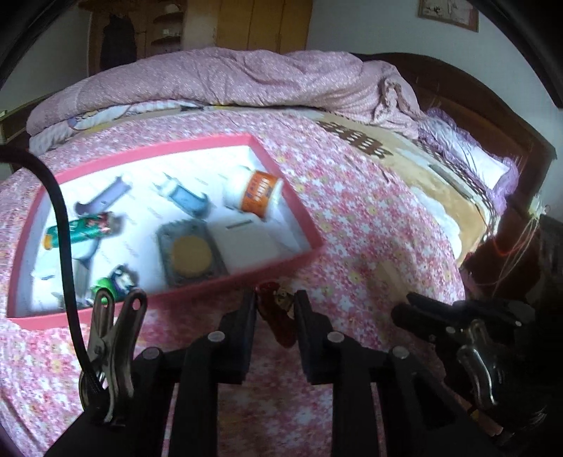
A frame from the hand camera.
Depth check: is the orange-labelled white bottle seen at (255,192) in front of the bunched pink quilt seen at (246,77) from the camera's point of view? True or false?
True.
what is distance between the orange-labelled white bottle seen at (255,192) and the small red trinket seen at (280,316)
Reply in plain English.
Between the orange-labelled white bottle seen at (255,192) and the small red trinket seen at (280,316), the distance is 10.1 centimetres.
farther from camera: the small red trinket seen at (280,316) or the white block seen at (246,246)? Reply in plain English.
From the camera's viewpoint, the farther of the small red trinket seen at (280,316) and the white block seen at (246,246) is the white block.
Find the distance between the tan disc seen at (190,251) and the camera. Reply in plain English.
The estimated depth of the tan disc seen at (190,251) from the camera is 14.8 centimetres.
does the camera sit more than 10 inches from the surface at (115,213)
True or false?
False.
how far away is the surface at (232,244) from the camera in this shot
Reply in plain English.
The depth of the surface at (232,244) is 15.8 centimetres.
